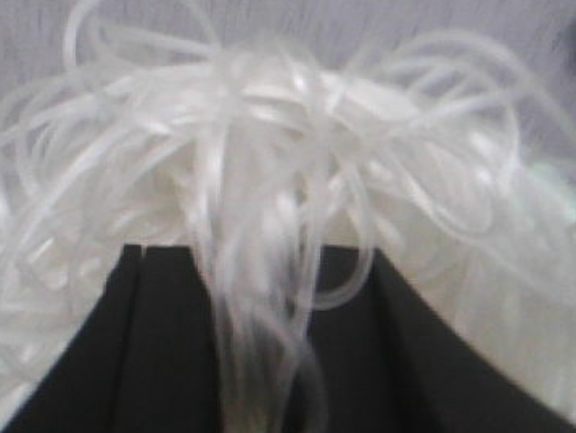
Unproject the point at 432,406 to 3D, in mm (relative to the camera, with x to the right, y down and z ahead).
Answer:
(14, 18, 79)

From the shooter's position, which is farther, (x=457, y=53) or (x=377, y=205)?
(x=457, y=53)

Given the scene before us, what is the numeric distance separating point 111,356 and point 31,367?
89mm

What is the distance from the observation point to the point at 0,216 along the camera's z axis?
0.232 meters

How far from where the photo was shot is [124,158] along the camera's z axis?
0.139 metres

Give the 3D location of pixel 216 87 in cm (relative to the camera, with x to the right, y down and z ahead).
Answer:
(-1.2, -2.2, 13.3)

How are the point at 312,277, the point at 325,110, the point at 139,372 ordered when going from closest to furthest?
the point at 139,372 < the point at 312,277 < the point at 325,110

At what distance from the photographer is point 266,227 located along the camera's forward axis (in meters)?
0.113

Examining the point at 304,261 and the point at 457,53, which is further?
the point at 457,53

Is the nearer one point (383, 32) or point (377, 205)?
point (377, 205)

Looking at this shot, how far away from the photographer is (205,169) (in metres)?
0.120

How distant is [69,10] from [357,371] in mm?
228

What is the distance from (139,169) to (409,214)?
5.0 cm

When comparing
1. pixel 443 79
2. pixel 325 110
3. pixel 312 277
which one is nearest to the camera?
pixel 312 277

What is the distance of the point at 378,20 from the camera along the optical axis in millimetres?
283

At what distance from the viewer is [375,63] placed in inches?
10.66

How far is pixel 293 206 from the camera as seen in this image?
4.57 inches

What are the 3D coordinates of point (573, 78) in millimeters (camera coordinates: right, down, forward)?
(97, -47, 271)

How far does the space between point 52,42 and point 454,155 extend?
0.562ft

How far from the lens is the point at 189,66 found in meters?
0.141

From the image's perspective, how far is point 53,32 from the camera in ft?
0.903
